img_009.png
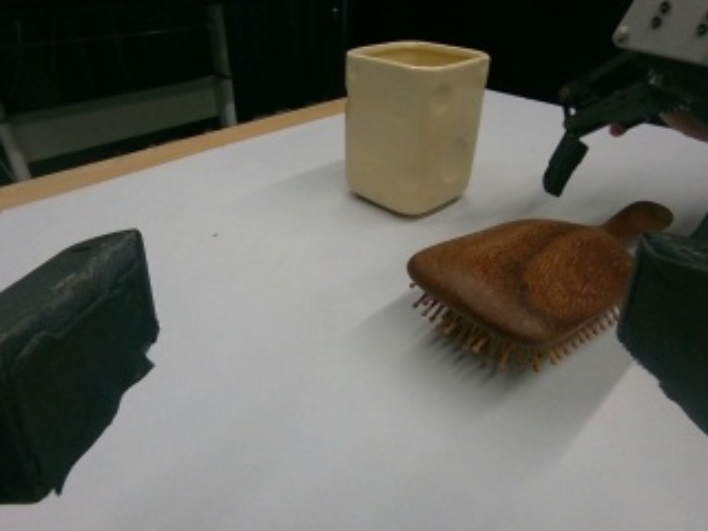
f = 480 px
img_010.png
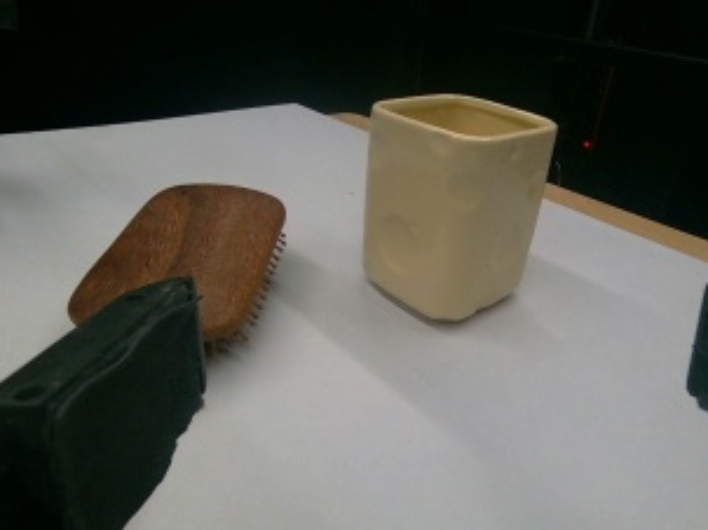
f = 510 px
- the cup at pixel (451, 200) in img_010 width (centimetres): 10
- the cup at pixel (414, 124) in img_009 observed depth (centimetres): 32
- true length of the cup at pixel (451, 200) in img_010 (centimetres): 14
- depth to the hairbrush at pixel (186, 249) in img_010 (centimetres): 25
